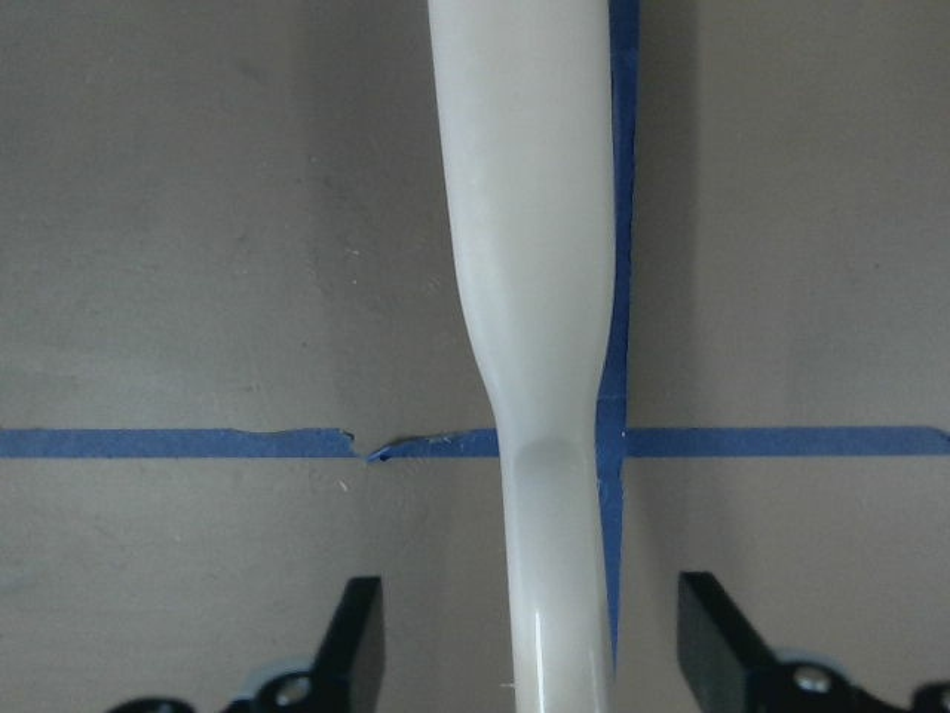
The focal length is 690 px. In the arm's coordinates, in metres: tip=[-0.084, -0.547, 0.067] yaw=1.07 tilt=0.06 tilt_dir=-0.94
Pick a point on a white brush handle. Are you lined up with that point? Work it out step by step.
White brush handle: pixel (523, 66)
Spot straight below the gripper: (530, 610)
Gap right in the picture ≈ 0.000 m
Gap up in the picture ≈ 0.122 m
Picture right, in the arm's axes = (cos(yaw), sin(yaw)) = (cos(1.07), sin(1.07)) = (0.480, 0.877)
Picture up, in the arm's axes = (-sin(yaw), cos(yaw)) = (-0.877, 0.480)
Move = gap right × picture right + gap up × picture up = 0.000 × (0.480, 0.877) + 0.122 × (-0.877, 0.480) = (-0.107, 0.059) m
Goal = tip + move = (-0.084, -0.547) + (-0.107, 0.059) = (-0.191, -0.488) m
Length of the move = √((-0.107)² + 0.059²) = 0.122 m
Lined up (within 0.02 m)? 0.122 ≥ 0.02, so no
